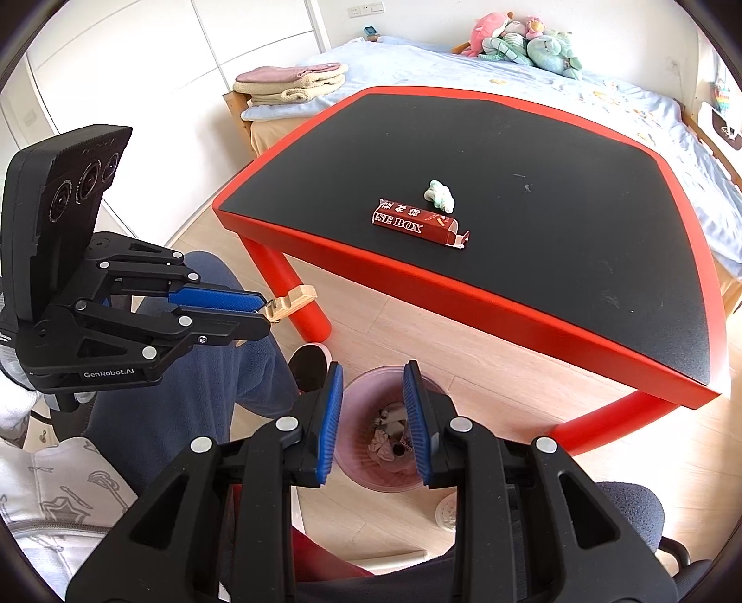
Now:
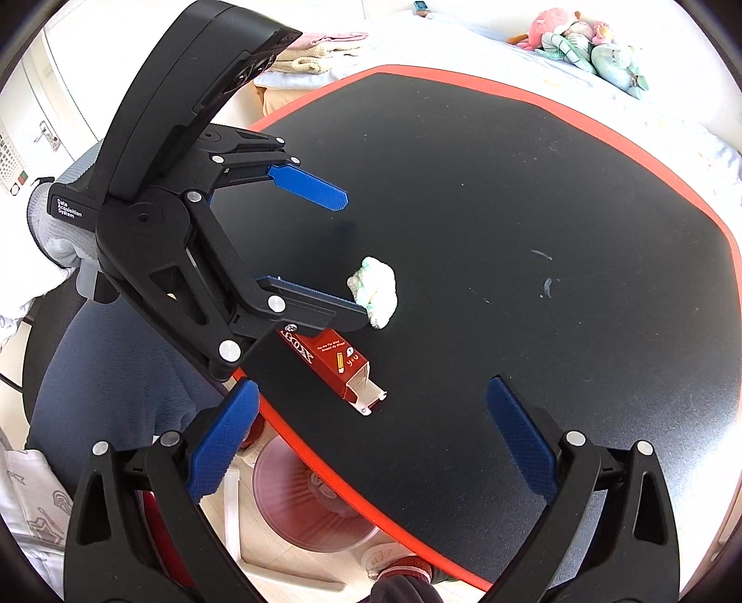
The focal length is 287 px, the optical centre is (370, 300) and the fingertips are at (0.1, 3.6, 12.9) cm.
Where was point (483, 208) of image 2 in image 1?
[477, 161]
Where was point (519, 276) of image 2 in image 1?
[510, 186]
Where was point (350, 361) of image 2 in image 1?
[446, 220]
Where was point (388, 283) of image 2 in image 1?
[447, 193]
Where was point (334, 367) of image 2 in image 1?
[439, 224]
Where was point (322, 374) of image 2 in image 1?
[428, 236]
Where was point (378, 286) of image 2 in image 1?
[444, 192]
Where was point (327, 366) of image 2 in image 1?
[433, 225]
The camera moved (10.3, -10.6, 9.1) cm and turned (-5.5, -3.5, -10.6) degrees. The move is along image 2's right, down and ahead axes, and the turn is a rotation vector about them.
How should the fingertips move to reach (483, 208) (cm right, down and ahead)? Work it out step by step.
In image 1: (477, 161)
Lens distortion: too large to triangulate
Depth by eye ~ 19.1 cm
Right of the camera ~ 8.3 cm
Down from the camera ~ -6.7 cm
Offset = (right, down, depth) - fingertips = (8.3, -6.7, 19.1) - (0.1, 3.6, 12.9) = (8.2, -10.3, 6.2) cm
Between the fingers? no
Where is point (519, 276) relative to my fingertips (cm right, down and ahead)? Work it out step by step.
In image 1: (510, 186)
Lens distortion: too large to triangulate
Depth by eye ~ 16.0 cm
Right of the camera ~ 9.2 cm
Down from the camera ~ -1.5 cm
Offset = (right, down, depth) - fingertips = (9.2, -1.5, 16.0) - (0.1, 3.6, 12.9) = (9.1, -5.1, 3.1) cm
Between the fingers? no
